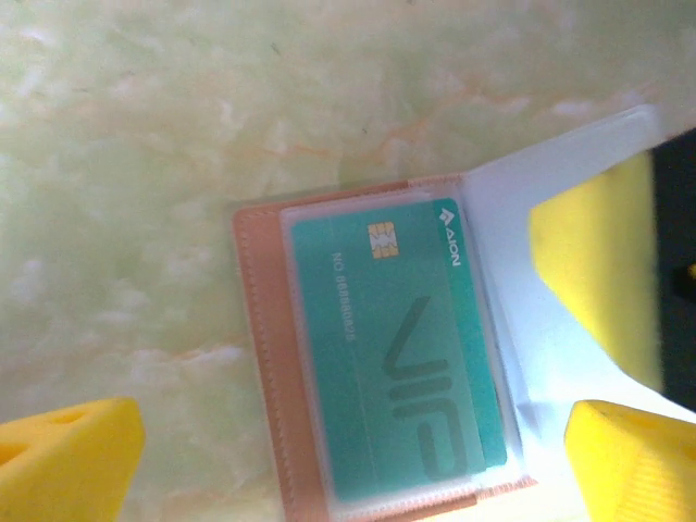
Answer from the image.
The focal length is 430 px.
the teal credit card len: 8.6 centimetres
width across the teal credit card: 5.5 centimetres
